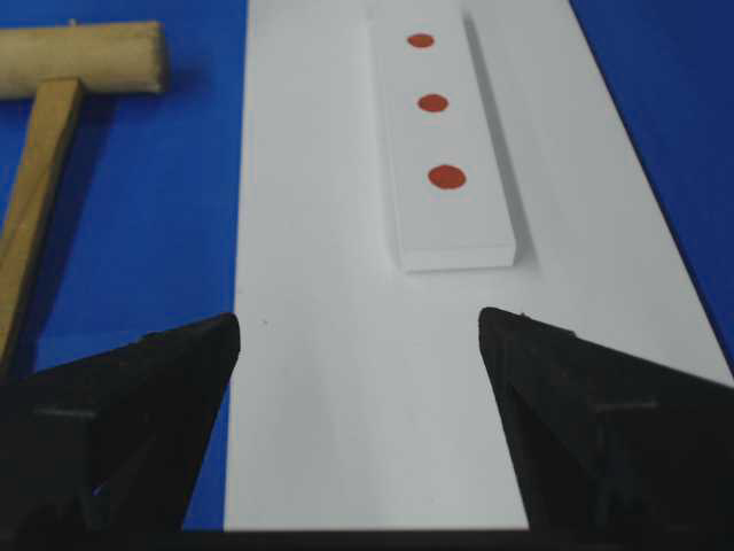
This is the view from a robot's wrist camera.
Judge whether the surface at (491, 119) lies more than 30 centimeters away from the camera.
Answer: yes
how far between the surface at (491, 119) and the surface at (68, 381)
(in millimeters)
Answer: around 372 millimeters
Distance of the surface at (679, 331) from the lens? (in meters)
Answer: around 0.341 meters
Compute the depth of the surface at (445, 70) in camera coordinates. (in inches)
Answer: around 17.2 inches
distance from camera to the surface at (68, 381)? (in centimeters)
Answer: around 9.7 centimeters
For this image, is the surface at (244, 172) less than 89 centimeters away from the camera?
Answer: yes
